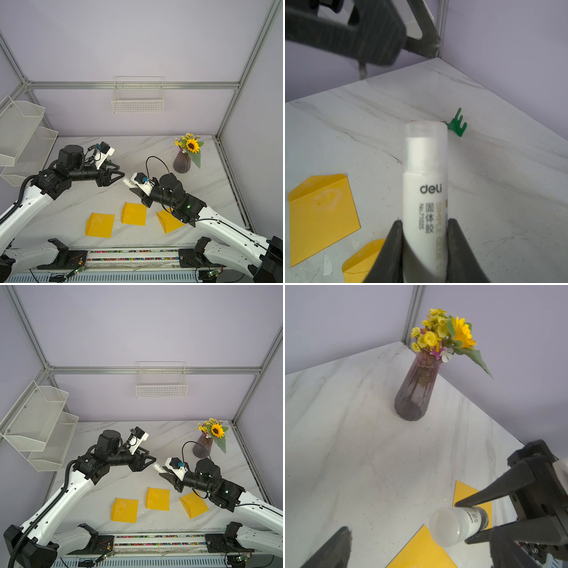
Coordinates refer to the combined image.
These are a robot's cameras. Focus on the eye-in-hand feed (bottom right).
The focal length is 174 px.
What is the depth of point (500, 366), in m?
0.64
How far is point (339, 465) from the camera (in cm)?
39.4
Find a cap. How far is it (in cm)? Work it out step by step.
Pixel: (445, 527)
Edge pixels: (430, 531), (459, 523)
Apparent span = sqrt((459 - 430)^2 + (531 - 523)^2) = 30 px
True span: about 2.4 cm
Distance from the camera = focal length * true span / apparent span = 174 * 2.4 / 30 = 13.9 cm
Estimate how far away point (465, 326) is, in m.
0.37
